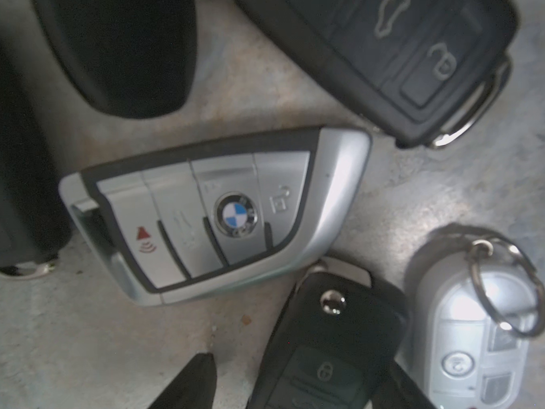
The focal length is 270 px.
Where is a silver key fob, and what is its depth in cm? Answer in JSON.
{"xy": [196, 220], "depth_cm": 6.5}
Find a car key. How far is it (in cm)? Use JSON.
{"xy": [342, 321], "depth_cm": 6.9}
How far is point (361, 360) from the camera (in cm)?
7.1
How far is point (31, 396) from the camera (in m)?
0.10
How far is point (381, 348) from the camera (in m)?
0.07
